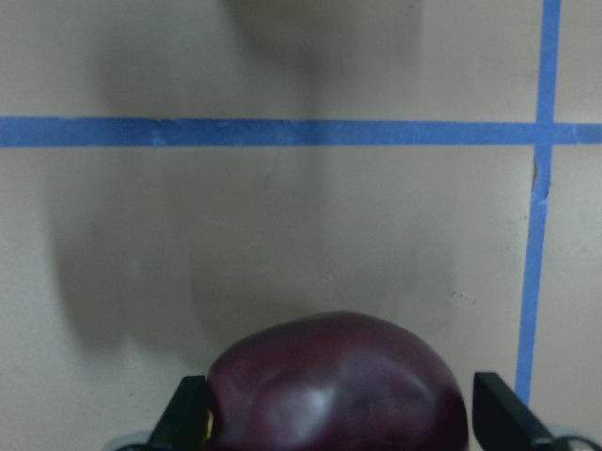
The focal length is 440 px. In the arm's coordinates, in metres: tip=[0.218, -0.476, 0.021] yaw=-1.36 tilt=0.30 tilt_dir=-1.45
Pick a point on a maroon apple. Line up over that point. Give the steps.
Maroon apple: pixel (340, 381)
Going straight down, the gripper lands at: (337, 383)
Error right in the picture ≈ -0.006 m
Error up in the picture ≈ 0.011 m
Picture right, in the arm's axes = (cos(yaw), sin(yaw)) = (cos(-1.36), sin(-1.36)) = (0.209, -0.978)
Picture up, in the arm's axes = (-sin(yaw), cos(yaw)) = (0.978, 0.209)
Move = error right × picture right + error up × picture up = -0.006 × (0.209, -0.978) + 0.011 × (0.978, 0.209) = (0.010, 0.008) m
Target = tip + move = (0.218, -0.476) + (0.010, 0.008) = (0.228, -0.468) m
Distance to move = √(0.010² + 0.008²) = 0.013 m
Lined up before the move (within 0.02 m)? 0.013 < 0.02, so yes
